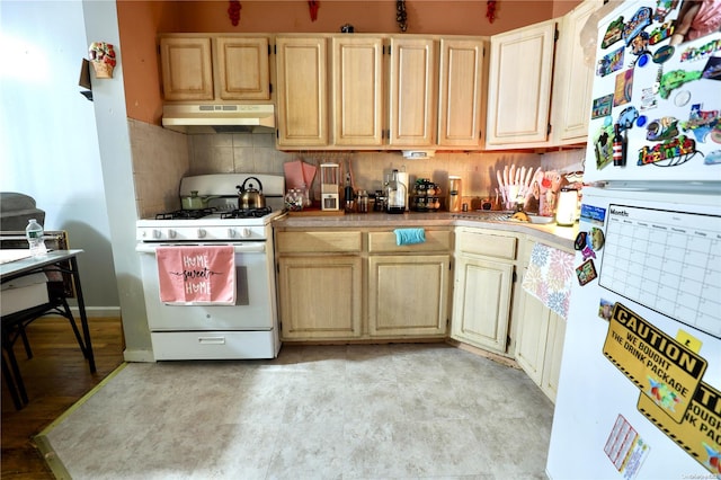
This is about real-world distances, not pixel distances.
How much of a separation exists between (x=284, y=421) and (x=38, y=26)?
10.9ft

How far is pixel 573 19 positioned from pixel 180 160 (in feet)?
9.06

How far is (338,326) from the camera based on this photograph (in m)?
2.35

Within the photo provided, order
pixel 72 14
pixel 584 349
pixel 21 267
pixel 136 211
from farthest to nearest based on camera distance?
pixel 72 14
pixel 136 211
pixel 21 267
pixel 584 349

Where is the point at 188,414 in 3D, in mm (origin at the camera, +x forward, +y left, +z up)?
(1748, 882, -893)

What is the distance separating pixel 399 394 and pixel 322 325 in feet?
2.35

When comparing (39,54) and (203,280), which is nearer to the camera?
(203,280)

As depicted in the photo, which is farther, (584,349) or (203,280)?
(203,280)

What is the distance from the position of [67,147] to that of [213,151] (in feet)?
3.70

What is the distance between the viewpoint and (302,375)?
208 cm

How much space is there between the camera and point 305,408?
5.83 ft

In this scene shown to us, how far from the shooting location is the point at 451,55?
2.33 meters

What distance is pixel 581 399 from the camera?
3.64 feet

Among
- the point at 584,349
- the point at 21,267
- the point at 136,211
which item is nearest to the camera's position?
the point at 584,349

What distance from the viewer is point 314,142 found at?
244cm

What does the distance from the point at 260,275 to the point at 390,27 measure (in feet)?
6.86

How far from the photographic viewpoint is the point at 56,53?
258 centimetres

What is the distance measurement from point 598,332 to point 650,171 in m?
0.49

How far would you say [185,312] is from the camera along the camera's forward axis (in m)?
2.14

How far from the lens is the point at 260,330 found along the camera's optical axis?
7.13 feet

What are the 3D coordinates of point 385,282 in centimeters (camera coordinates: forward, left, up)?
(230, -17, -29)

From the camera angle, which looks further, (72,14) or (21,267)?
(72,14)

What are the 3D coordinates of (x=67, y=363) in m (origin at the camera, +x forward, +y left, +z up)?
(2.23, 1.92, -0.81)
